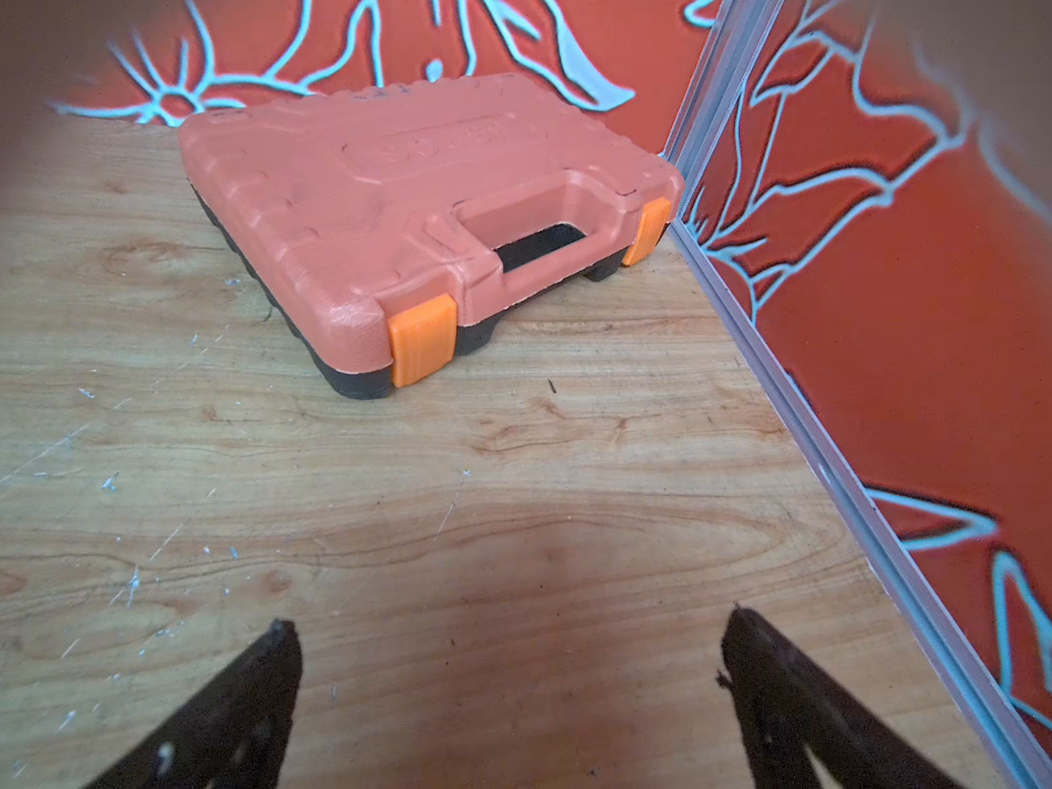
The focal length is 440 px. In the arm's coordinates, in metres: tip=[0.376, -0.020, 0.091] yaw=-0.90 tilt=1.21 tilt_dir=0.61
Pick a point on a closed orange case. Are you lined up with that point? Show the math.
Closed orange case: pixel (416, 205)
Where the gripper would land if it went straight down: (480, 704)
Gap right in the picture: about -0.051 m
Gap up in the picture: about 0.191 m
Picture right, in the arm's axes = (cos(yaw), sin(yaw)) = (cos(-0.90), sin(-0.90)) = (0.622, -0.783)
Picture up, in the arm's axes = (-sin(yaw), cos(yaw)) = (0.783, 0.622)
Move = gap right * picture right + gap up * picture up = -0.051 * (0.622, -0.783) + 0.191 * (0.783, 0.622) = (0.118, 0.159) m
Target = tip + move = (0.376, -0.020) + (0.118, 0.159) = (0.494, 0.139) m
Length of the move = sqrt(0.118^2 + 0.159^2) = 0.198 m
Lined up (within 0.02 m)? 0.198 >= 0.02, so no
